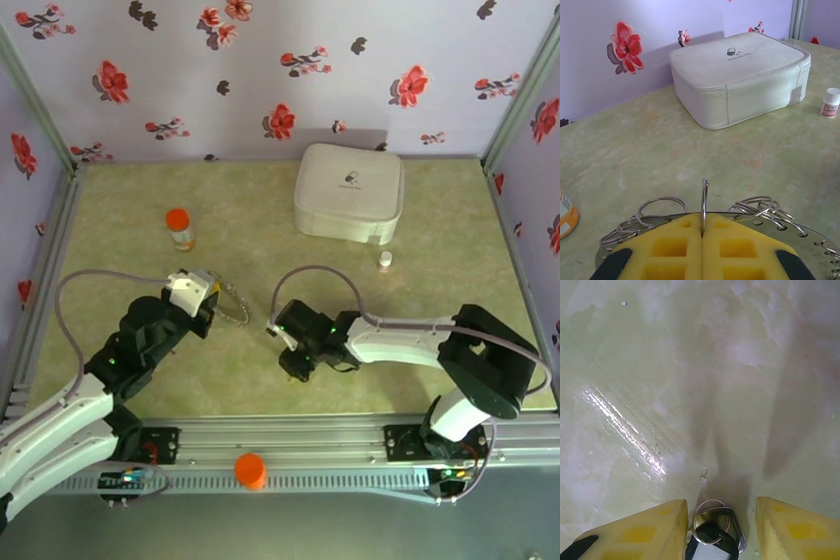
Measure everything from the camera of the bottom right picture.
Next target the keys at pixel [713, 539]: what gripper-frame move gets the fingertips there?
Left: 0.4 centimeters / down: 1.7 centimeters / back: 0.1 centimeters

